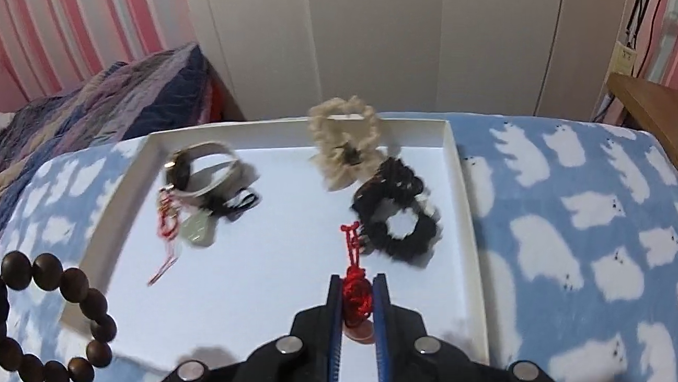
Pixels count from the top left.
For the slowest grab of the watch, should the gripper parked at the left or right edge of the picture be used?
right
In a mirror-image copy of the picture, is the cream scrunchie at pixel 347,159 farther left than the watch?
yes
